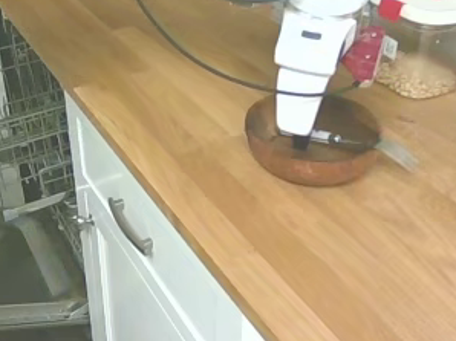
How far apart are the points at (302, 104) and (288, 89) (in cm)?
2.2
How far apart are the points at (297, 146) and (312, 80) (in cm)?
16.8
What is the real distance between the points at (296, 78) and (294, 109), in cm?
3.4
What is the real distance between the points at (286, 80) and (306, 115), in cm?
4.3
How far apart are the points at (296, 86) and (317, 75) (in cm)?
2.4
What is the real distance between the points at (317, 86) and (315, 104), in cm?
2.0
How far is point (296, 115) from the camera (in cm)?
63.1
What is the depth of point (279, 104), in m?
0.633
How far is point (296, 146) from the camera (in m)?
0.761
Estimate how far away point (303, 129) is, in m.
0.637
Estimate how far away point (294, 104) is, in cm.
62.5
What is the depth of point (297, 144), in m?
0.757
